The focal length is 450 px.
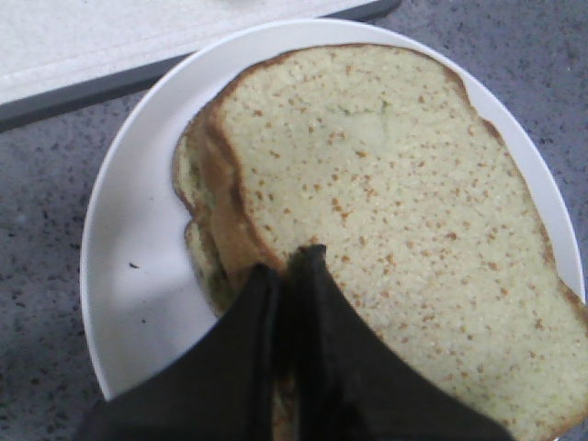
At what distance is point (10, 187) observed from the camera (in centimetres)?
14.5

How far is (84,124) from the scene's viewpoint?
0.515 ft

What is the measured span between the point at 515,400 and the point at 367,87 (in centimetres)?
10.8

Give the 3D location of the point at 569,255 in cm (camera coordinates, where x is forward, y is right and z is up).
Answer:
(18.7, 11.3, -2.3)

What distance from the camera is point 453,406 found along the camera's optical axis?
6.4 cm

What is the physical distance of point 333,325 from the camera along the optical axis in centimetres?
8.8

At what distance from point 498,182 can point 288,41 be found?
92mm

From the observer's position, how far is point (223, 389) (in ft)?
0.212

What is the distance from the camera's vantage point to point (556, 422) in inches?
5.50

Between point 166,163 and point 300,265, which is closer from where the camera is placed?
point 300,265

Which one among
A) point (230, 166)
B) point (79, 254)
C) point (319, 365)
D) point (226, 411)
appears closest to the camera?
point (226, 411)

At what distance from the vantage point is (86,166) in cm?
15.3

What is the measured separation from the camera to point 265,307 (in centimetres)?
9.9

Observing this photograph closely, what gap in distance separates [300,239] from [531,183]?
120mm

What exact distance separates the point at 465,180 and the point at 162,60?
116 mm

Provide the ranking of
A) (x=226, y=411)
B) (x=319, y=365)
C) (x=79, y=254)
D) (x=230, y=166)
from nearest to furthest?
(x=226, y=411) < (x=319, y=365) < (x=230, y=166) < (x=79, y=254)

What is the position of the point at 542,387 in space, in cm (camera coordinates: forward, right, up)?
(14.1, 7.7, -5.8)

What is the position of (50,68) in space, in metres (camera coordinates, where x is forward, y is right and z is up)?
(0.153, -0.082, 0.044)

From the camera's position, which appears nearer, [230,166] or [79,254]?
[230,166]

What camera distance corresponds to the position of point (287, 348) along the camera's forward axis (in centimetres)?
11.3

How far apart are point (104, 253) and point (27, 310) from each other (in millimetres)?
29

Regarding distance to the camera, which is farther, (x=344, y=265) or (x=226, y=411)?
(x=344, y=265)

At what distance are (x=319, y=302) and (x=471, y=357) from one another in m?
0.067
